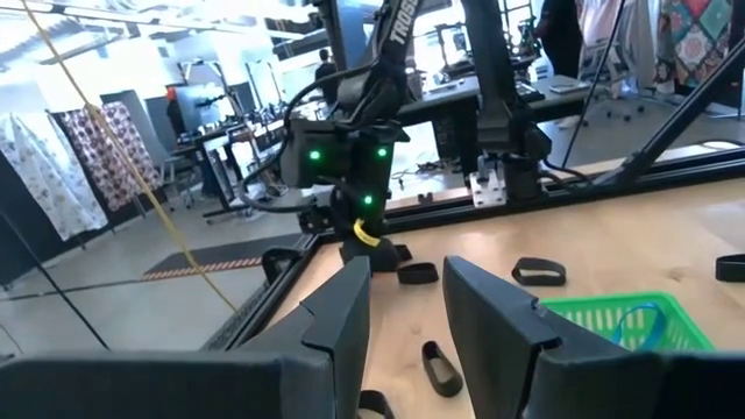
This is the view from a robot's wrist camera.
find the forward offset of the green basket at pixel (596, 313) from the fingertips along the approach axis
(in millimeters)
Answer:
154 mm
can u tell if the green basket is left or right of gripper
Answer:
right
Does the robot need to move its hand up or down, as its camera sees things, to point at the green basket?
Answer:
down
